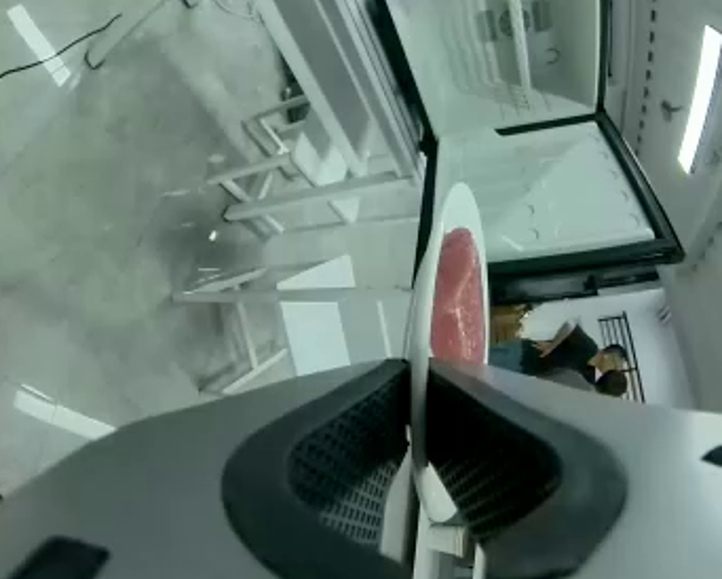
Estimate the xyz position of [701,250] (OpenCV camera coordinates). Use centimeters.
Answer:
(316.6, -12.9, 204.9)

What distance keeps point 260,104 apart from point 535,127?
1.195 m

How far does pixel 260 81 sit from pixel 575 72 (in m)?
1.298

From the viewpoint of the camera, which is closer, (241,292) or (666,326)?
(241,292)

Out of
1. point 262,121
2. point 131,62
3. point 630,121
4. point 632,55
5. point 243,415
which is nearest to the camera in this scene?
point 243,415

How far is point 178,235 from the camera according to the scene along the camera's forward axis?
3.358 feet

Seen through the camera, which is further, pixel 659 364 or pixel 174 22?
pixel 659 364

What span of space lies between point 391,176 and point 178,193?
2.383ft

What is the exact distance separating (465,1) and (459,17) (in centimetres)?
4.8

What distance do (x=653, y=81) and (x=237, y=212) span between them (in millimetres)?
4169

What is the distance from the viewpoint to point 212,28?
981 millimetres

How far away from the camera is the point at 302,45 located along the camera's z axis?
609 mm

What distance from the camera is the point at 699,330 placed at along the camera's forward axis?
2.269 m

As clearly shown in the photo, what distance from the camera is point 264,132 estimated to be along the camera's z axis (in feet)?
4.179

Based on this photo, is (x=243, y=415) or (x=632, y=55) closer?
(x=243, y=415)

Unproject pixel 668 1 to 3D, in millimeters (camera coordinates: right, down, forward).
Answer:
(2755, -2422, 1285)

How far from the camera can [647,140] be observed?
2.653 meters

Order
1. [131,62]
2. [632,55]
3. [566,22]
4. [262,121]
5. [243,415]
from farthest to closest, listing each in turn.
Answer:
[632,55] > [262,121] > [131,62] > [566,22] > [243,415]

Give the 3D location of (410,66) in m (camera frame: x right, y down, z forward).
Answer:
(0.096, -0.478, 0.577)

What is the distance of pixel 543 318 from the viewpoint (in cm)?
358.6

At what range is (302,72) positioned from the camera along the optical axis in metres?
0.660

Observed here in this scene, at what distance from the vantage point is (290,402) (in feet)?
0.285

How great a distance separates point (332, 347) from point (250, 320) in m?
0.557
